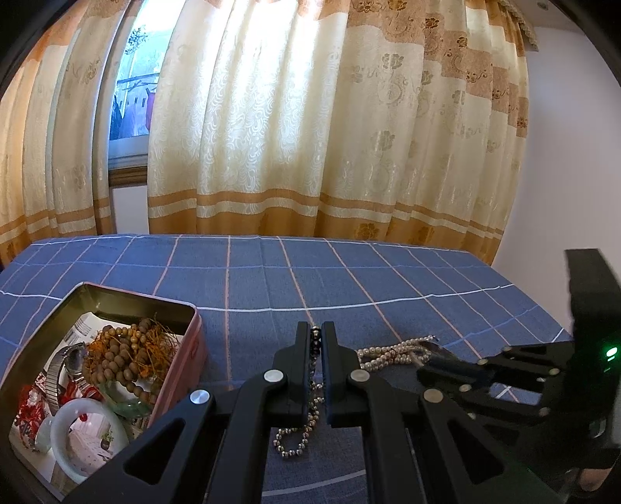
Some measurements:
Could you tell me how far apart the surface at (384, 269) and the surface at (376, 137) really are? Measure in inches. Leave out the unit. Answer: 21.9
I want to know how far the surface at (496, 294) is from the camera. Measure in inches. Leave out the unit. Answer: 15.1
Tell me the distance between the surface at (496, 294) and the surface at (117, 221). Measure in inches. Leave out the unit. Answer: 44.7
